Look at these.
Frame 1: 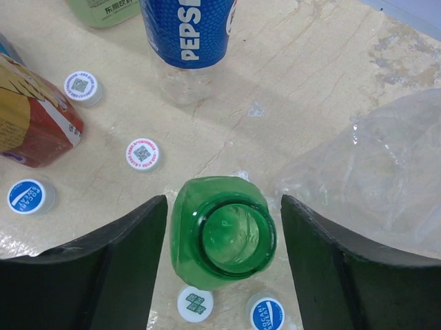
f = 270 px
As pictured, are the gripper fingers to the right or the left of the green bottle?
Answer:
right
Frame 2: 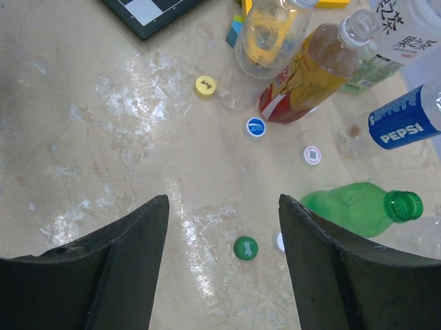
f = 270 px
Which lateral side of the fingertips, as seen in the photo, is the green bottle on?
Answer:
right
